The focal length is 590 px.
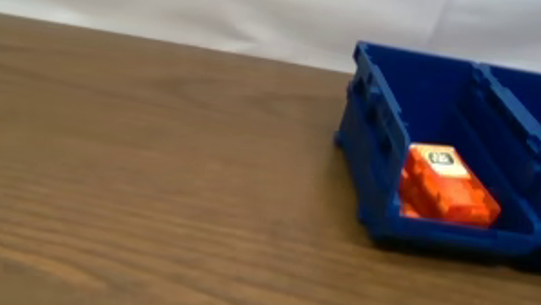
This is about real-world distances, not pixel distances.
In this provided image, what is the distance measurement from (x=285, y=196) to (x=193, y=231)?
83 mm

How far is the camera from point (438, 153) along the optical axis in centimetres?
42.5

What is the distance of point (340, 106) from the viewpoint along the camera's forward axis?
57.0 centimetres

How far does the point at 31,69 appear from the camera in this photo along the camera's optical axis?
0.496m

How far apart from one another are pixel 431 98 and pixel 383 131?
0.114m

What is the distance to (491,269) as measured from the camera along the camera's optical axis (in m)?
0.413

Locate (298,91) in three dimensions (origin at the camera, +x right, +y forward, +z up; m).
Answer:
(0.025, 0.577, 0.058)

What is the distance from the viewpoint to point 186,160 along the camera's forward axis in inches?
17.21

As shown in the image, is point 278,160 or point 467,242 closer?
point 467,242

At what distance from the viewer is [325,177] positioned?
1.518 feet

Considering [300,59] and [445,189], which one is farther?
[300,59]

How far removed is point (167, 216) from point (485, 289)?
0.666 feet

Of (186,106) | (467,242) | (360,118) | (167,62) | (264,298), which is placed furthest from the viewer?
(167,62)

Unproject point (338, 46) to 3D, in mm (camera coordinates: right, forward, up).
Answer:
(66, 618, 108)

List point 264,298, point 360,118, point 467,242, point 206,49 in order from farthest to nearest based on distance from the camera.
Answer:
point 206,49, point 360,118, point 467,242, point 264,298

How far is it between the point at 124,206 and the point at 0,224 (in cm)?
7.9

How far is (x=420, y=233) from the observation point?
1.266 feet

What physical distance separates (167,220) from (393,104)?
0.166 meters

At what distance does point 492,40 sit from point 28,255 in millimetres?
499

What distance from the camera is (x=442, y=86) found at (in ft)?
1.652

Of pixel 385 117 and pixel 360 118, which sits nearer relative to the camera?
pixel 385 117

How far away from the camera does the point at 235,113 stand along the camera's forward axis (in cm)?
51.5

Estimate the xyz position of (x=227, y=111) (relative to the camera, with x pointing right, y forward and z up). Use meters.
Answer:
(-0.038, 0.515, 0.036)
